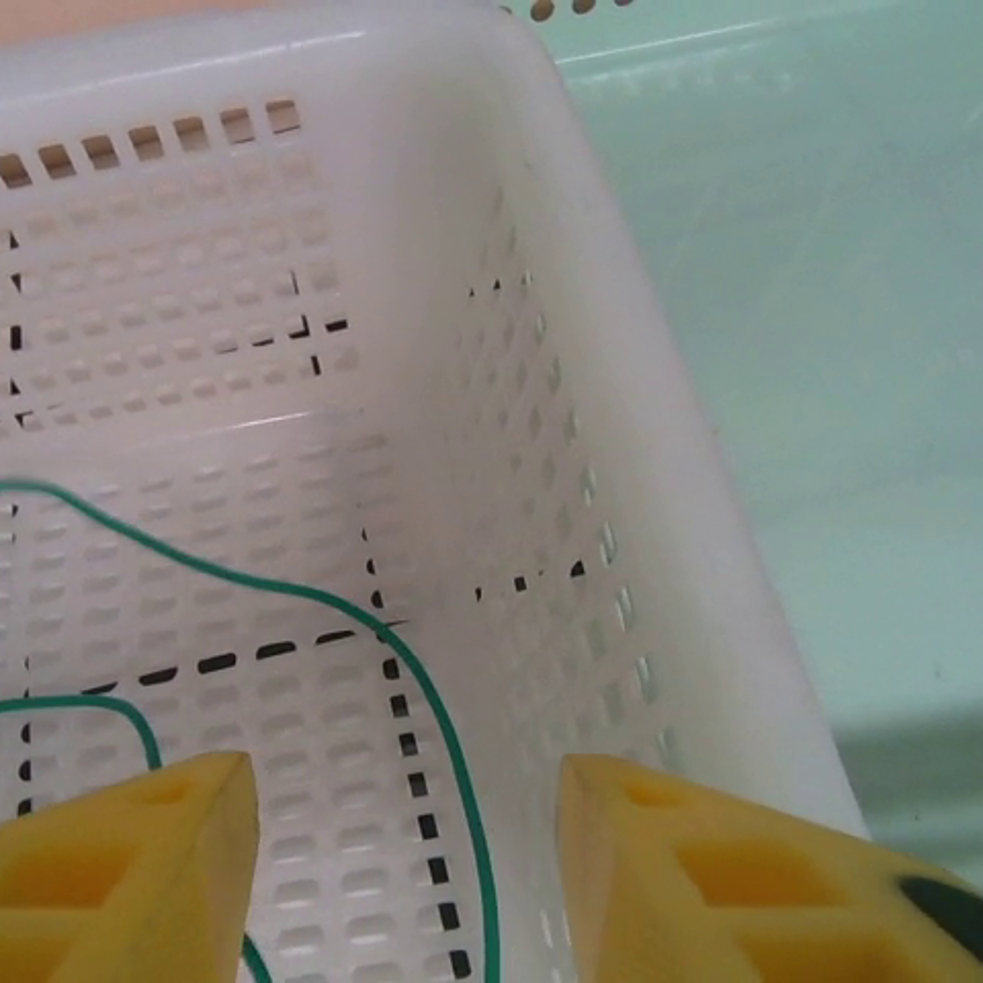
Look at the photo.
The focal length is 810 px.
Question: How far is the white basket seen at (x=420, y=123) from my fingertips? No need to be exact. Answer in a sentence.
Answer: The straight-line distance between the gripper tips and the white basket seen at (x=420, y=123) is 6 in.

